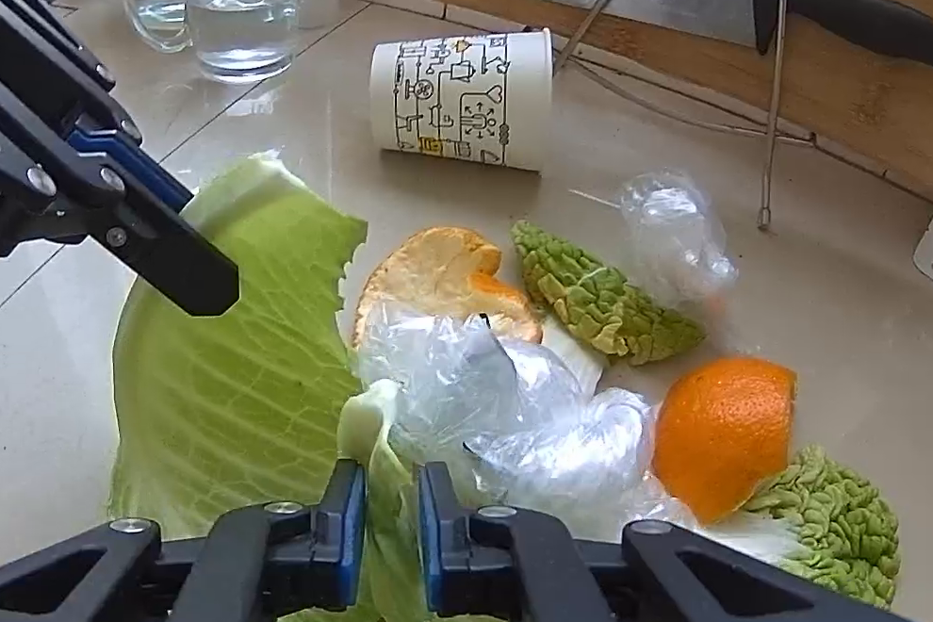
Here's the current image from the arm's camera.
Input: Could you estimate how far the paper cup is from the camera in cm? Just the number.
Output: 30.3
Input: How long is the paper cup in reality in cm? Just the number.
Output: 8.2
